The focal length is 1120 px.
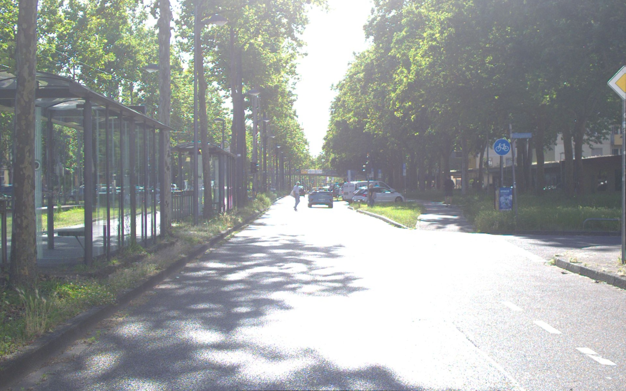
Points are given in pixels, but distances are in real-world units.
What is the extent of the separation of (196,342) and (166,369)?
5.03 ft

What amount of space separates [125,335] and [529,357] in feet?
13.3

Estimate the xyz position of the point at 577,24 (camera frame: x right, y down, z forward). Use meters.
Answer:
(8.99, -5.61, 37.71)

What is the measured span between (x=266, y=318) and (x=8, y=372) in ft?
15.9

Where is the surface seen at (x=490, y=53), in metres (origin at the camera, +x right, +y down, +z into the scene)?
(8.48, -6.44, 52.65)

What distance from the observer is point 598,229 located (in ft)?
111

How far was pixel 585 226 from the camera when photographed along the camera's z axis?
114ft

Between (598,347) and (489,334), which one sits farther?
(489,334)

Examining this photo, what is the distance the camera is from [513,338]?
36.8ft

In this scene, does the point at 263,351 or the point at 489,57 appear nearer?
the point at 263,351

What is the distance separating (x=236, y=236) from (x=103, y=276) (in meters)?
16.7

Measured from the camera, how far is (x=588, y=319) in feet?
41.7

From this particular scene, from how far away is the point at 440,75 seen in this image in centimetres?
5170

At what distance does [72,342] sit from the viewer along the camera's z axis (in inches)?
397

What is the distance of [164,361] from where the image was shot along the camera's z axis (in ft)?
32.1

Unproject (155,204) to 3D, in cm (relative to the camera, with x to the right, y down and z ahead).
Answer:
(-289, 24, 2075)

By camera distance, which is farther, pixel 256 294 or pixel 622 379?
pixel 256 294

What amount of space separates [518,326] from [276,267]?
862 cm

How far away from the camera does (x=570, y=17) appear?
37.8m

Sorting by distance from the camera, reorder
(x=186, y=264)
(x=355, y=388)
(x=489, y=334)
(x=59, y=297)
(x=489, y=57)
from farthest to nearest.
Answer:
(x=489, y=57), (x=186, y=264), (x=59, y=297), (x=489, y=334), (x=355, y=388)

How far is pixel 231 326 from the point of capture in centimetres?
1193

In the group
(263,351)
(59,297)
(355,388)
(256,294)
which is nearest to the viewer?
(355,388)

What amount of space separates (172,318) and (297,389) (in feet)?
14.8
